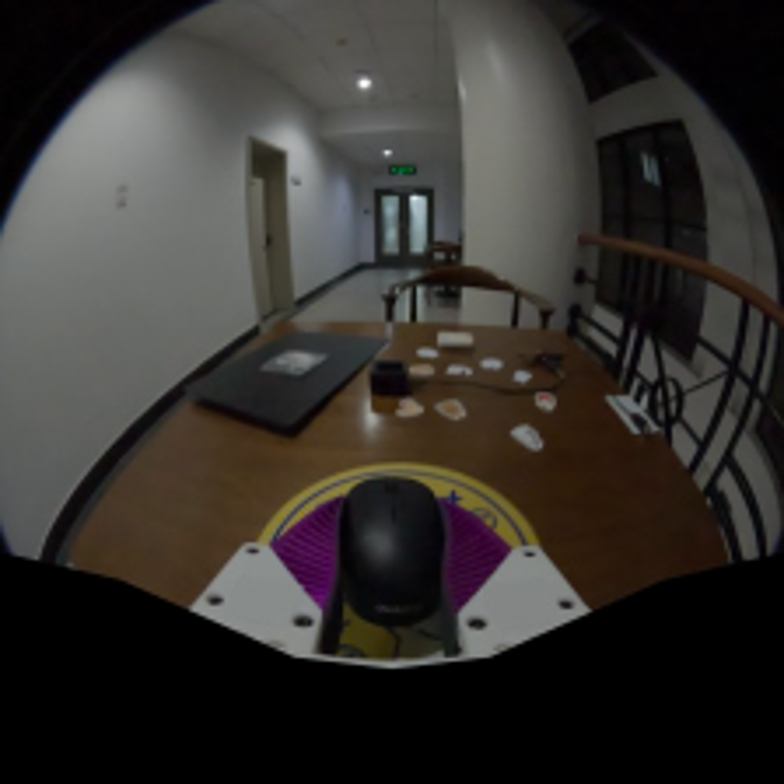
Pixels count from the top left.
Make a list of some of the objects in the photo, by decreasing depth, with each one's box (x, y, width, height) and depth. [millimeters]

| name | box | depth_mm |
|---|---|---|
| wooden chair | [382, 266, 174, 63] | 1248 |
| black laptop | [186, 332, 202, 102] | 412 |
| small black box | [371, 360, 39, 36] | 405 |
| paper sticker | [536, 392, 20, 21] | 396 |
| paper sticker | [396, 399, 28, 17] | 389 |
| paper sticker | [434, 399, 32, 21] | 388 |
| paper sticker | [511, 424, 31, 28] | 332 |

